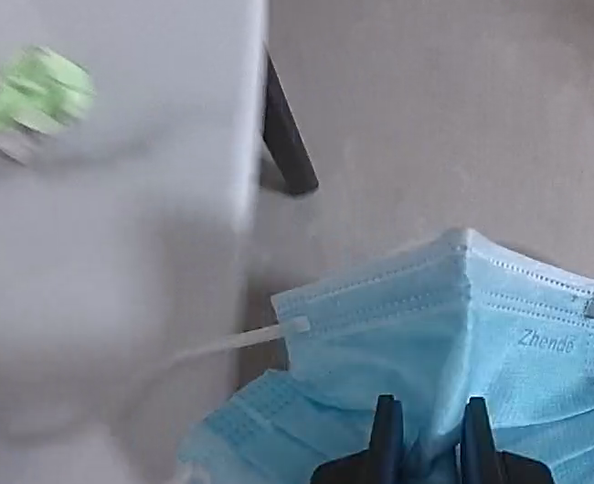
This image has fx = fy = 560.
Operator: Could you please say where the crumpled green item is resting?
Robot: The crumpled green item is on the pale tabletop.
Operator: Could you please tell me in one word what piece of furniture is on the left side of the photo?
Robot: Table
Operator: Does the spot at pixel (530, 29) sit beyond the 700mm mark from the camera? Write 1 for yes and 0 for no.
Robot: 1
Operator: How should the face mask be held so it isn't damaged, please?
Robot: Gently, without pulling the ear loop
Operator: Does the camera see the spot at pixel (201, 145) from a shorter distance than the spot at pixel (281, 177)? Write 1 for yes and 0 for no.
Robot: 1
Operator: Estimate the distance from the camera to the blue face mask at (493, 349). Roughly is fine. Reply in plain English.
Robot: In camera coordinates, the blue face mask at (493, 349) has a depth of 119mm.
